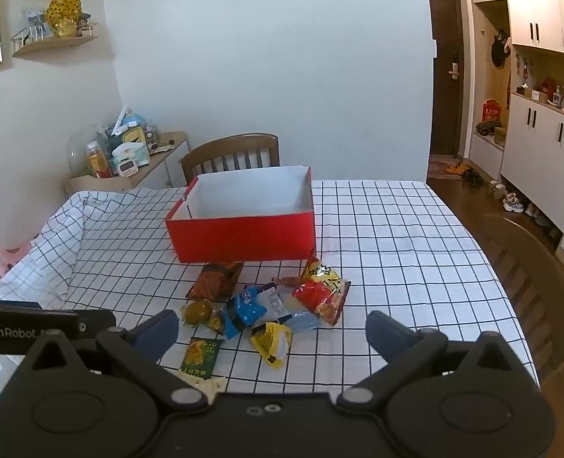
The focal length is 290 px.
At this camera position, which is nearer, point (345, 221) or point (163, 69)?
point (345, 221)

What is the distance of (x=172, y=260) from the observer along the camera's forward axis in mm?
589

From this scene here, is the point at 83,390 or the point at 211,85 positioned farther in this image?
the point at 211,85

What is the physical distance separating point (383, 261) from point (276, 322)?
243 mm

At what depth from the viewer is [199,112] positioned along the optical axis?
53.59 inches

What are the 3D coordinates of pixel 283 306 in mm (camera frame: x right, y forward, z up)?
(2, 428, -116)

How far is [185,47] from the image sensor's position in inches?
46.01

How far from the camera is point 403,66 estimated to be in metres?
1.156

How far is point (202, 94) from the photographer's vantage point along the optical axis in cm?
130.9

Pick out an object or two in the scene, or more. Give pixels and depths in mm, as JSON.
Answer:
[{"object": "wooden chair", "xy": [232, 153], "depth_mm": 1272}, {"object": "green packet", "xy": [199, 355], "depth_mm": 373}, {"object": "empty red box", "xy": [242, 235], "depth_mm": 521}, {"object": "wrapped egg-like snack", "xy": [198, 311], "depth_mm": 434}, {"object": "yellow packet", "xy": [272, 339], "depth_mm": 363}, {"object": "orange-brown bag", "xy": [214, 279], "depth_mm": 459}]

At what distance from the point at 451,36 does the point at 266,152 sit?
268.3 centimetres

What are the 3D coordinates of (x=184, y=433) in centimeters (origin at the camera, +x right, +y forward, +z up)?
(-1.8, 4.2, -3.8)

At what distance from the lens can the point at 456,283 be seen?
45.2cm

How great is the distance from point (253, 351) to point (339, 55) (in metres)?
1.296

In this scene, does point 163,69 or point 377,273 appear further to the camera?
point 163,69

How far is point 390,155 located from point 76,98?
155.6 cm

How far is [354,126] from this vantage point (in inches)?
53.53

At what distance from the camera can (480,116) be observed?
2.457 m
